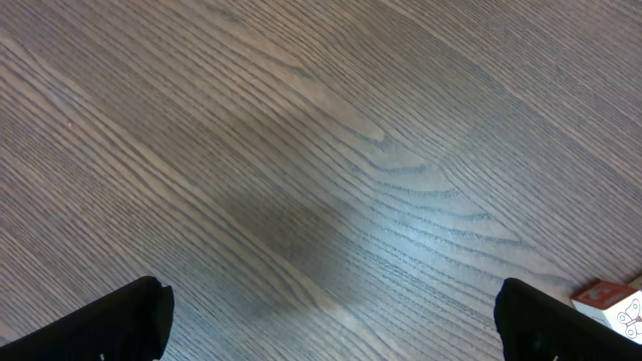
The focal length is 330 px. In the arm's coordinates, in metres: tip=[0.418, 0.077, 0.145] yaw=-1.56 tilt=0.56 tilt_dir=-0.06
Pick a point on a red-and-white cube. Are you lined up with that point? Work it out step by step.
Red-and-white cube: at (609, 300)
Spot straight below the gripper: (310, 245)
Gap right in the picture ~ 0.207 m
Gap up in the picture ~ -0.034 m
Picture right, in the arm's axes = (cos(yaw), sin(yaw)) = (cos(-1.56), sin(-1.56)) = (0.011, -1.000)
Picture up, in the arm's axes = (-sin(yaw), cos(yaw)) = (1.000, 0.011)
Move = gap right * picture right + gap up * picture up = 0.207 * (0.011, -1.000) + (-0.034) * (1.000, 0.011) = (-0.032, -0.207) m
Goal = tip + move = (0.418, 0.077) + (-0.032, -0.207) = (0.386, -0.130) m
Distance to move = sqrt((-0.032)**2 + (-0.207)**2) = 0.209 m
Lined up (within 0.02 m)? 0.209 >= 0.02, so no
